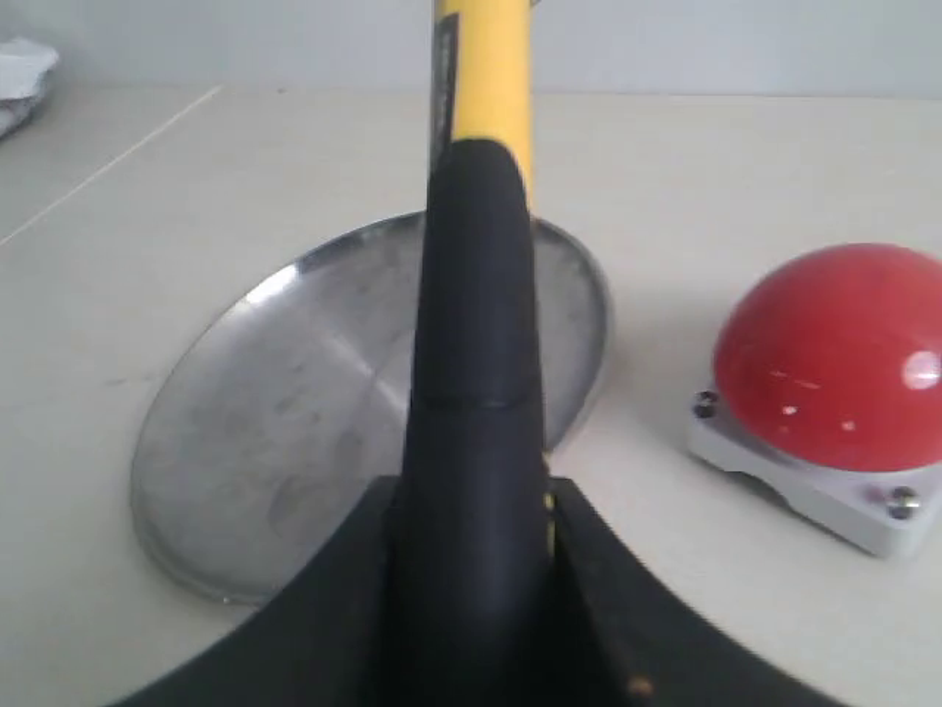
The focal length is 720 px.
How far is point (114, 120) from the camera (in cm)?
89.3
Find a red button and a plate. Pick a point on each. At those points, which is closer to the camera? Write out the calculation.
Red button: at (838, 354), depth ~ 23.5 cm
Plate: at (296, 414), depth ~ 39.1 cm
Depths: 23.5 < 39.1
Closer: red button
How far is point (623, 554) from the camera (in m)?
0.090
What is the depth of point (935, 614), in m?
0.229
